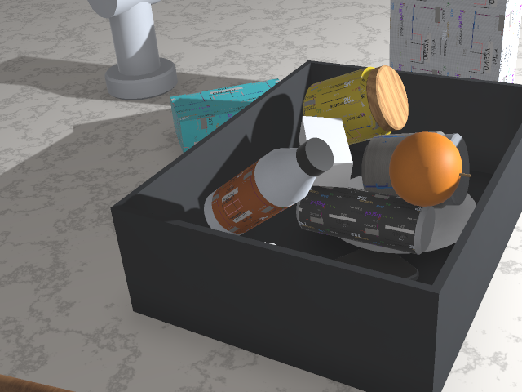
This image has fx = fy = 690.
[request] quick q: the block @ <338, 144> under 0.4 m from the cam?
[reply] no
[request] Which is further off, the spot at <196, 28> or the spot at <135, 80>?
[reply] spot at <196, 28>
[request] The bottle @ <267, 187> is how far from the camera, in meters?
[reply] 0.593
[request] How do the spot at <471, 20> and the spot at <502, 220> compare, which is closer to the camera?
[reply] spot at <502, 220>
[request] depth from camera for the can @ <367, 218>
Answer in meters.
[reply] 0.682
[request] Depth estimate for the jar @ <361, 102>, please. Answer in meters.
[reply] 0.761
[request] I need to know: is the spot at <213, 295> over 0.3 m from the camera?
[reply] yes
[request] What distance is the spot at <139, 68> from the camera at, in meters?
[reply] 1.158
